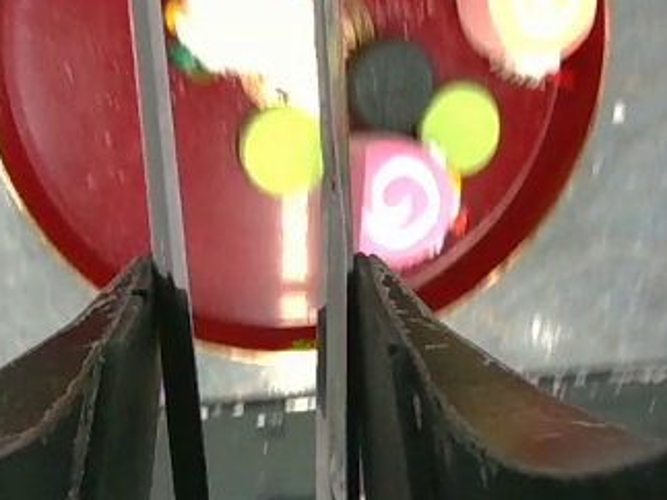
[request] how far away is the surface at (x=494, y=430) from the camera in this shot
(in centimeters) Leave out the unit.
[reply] 7.7
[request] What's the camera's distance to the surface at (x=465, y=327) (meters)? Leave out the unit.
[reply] 0.460
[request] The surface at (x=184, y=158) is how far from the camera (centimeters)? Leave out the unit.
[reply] 38.3
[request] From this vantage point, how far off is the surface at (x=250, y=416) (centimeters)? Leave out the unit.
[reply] 43.5
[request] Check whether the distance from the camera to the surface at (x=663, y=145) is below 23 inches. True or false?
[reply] True.
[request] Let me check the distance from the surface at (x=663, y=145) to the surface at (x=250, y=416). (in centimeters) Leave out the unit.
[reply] 27.4
